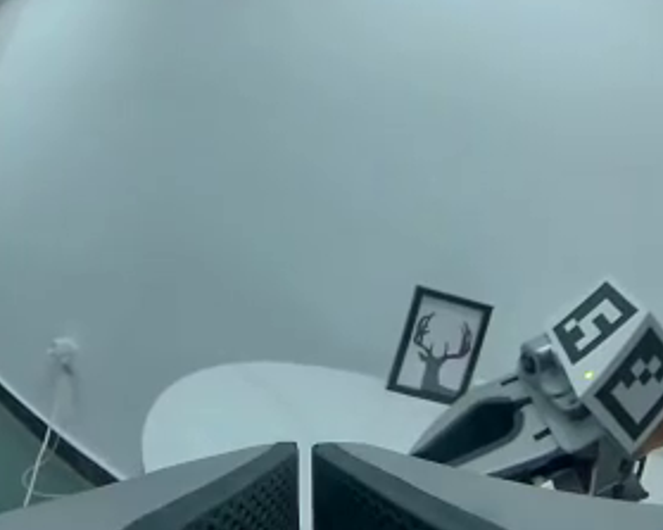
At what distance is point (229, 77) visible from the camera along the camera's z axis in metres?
0.922

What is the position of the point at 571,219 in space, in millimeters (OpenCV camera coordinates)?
(516, -97, 703)

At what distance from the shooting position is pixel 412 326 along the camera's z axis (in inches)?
25.54

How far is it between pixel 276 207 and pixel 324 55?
0.420 m

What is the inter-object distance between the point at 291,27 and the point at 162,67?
1.441 ft

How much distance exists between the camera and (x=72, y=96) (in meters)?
1.091

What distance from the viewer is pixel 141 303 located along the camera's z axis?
0.944 metres

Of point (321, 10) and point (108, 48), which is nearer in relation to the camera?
point (321, 10)

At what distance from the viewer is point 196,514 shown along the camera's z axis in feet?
0.198

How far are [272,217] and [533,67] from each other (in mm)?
723

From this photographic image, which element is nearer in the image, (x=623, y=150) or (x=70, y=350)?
(x=623, y=150)

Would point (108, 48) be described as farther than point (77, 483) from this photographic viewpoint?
Yes

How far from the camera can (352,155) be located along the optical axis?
32.44 inches

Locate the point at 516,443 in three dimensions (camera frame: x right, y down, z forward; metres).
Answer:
(0.124, 0.117, 0.212)

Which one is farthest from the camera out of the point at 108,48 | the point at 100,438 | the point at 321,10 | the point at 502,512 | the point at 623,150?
the point at 108,48

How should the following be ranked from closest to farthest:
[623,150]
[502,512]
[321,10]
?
[502,512], [623,150], [321,10]

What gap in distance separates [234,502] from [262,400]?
43.2 centimetres

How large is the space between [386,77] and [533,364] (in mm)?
777

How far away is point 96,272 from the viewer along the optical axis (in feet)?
3.265

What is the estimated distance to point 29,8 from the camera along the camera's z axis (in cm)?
127.1

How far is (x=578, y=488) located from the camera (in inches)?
7.96

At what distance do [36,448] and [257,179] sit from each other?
126.7 cm

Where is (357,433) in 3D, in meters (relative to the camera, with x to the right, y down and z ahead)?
(0.038, 0.229, 0.462)
